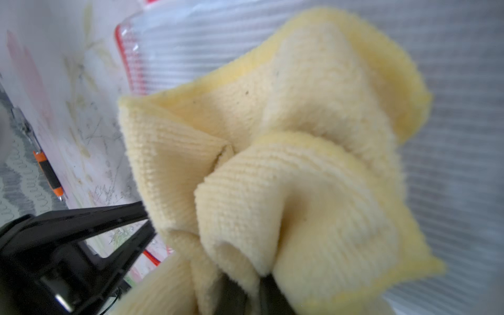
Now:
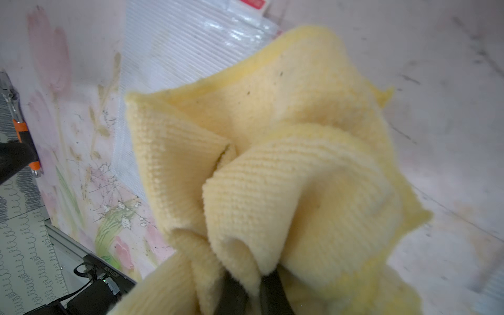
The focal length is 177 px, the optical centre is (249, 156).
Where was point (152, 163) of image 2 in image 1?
moved
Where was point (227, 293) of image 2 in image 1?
on the gripper
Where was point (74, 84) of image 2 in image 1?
[51, 103]
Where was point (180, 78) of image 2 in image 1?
[123, 63]
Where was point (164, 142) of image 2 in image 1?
moved
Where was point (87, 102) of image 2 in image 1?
[64, 120]
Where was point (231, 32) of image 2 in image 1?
out of view
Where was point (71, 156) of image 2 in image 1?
[73, 180]
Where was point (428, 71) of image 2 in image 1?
out of view
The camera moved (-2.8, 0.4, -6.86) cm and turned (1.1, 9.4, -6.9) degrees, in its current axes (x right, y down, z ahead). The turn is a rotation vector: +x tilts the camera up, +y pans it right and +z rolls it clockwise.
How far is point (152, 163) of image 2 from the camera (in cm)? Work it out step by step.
Match in image 1: it moved, so can't triangulate
Depth ≈ 5.9 cm
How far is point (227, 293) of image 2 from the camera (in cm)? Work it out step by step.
Match in image 1: it moves with the camera, so can't triangulate
Depth ≈ 6.4 cm
